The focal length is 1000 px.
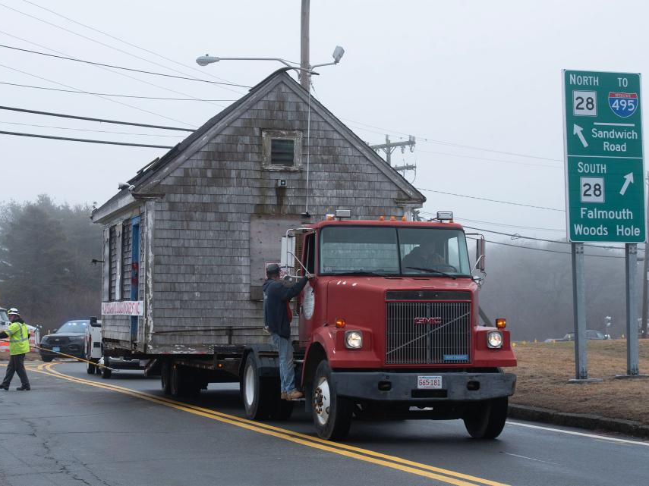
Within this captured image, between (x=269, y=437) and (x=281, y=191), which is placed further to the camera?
(x=281, y=191)

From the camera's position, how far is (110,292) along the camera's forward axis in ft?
70.9

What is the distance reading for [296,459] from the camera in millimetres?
10099

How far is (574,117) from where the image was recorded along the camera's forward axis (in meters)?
18.5

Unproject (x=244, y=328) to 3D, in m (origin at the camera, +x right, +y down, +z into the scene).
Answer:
(-1.41, 1.50, 17.42)

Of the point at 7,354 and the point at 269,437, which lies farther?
the point at 7,354

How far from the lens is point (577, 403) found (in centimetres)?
1448

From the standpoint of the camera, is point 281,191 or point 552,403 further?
point 281,191

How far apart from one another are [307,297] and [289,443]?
7.47ft

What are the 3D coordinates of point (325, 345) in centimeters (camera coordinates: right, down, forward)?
(1, 119, 1152)

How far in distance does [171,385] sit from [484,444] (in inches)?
347

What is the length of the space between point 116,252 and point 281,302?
28.0 ft

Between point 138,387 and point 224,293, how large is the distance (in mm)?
5721

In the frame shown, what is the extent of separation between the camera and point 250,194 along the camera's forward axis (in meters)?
18.0

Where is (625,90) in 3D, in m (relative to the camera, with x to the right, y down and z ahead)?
(5.67, -2.87, 18.81)

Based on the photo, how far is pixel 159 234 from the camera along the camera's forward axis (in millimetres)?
17385

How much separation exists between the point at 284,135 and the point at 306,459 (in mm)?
9490

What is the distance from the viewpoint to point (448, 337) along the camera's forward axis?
11559 mm

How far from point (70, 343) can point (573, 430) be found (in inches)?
1105

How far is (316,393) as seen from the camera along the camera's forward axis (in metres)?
11.8

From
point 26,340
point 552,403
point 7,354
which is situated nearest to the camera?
point 552,403

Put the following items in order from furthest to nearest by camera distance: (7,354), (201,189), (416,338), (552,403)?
(7,354), (201,189), (552,403), (416,338)

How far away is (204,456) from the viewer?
10445 millimetres
